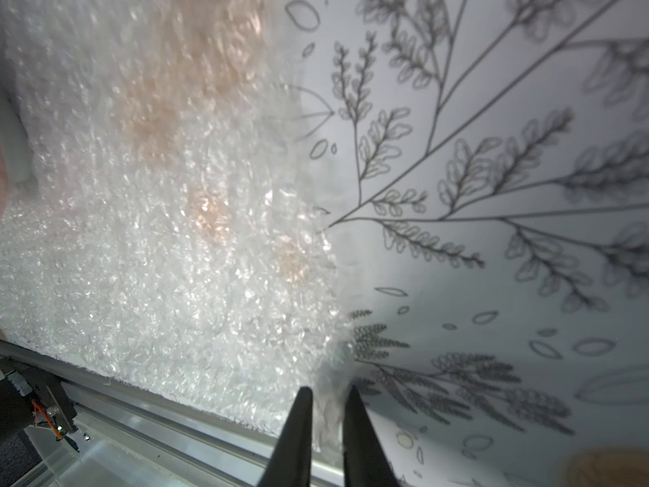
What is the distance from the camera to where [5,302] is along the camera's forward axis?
0.913ft

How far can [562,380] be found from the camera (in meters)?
0.065

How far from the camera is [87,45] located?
0.103m

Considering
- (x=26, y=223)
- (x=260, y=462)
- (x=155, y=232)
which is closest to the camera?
(x=155, y=232)

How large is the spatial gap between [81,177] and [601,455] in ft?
0.709

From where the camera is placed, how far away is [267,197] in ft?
0.287

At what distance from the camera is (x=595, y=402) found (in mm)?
63

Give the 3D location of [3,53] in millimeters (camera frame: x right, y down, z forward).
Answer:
(-154, -85, 131)

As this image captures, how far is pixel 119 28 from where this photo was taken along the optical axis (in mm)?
94

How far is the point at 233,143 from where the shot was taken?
0.087 metres

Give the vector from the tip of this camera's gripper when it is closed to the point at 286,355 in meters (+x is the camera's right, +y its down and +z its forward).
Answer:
(-0.015, -0.010, 0.012)

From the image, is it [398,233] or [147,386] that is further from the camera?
[147,386]

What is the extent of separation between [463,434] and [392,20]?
10.4 cm

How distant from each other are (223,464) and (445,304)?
0.173 meters

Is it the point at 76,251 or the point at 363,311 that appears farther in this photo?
the point at 76,251

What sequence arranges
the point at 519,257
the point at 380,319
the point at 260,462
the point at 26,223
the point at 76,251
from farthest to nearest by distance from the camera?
the point at 26,223, the point at 76,251, the point at 260,462, the point at 380,319, the point at 519,257

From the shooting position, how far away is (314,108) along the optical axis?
7.1 centimetres

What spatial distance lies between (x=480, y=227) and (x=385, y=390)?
0.190ft

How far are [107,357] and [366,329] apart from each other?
213 millimetres

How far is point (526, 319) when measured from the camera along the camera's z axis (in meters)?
0.064

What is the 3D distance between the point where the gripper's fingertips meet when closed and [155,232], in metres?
0.098

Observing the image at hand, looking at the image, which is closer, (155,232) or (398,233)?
(398,233)

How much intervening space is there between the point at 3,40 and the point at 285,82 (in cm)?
15.8

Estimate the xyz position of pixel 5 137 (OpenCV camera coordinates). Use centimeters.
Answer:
(-16.6, -5.1, 14.2)

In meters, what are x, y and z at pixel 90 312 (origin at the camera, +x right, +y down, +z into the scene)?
(-0.161, 0.044, 0.186)

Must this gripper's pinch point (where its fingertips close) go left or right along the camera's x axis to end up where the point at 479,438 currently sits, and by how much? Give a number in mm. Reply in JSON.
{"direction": "right", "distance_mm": 45}

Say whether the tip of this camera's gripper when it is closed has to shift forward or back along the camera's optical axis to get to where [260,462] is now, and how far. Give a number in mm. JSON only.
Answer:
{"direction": "forward", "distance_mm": 50}
